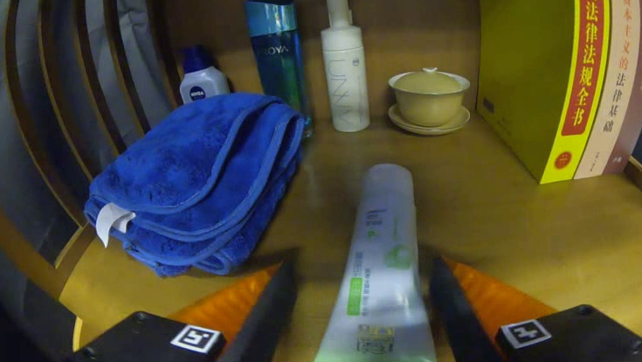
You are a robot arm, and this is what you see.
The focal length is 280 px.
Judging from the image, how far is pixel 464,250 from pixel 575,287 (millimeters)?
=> about 87 mm
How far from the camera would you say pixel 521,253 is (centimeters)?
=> about 14.5 cm
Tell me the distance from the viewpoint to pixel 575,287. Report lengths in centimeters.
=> about 10.6 cm
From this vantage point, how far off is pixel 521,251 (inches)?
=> about 5.7 in
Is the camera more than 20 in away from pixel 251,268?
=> no
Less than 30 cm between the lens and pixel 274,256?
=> yes
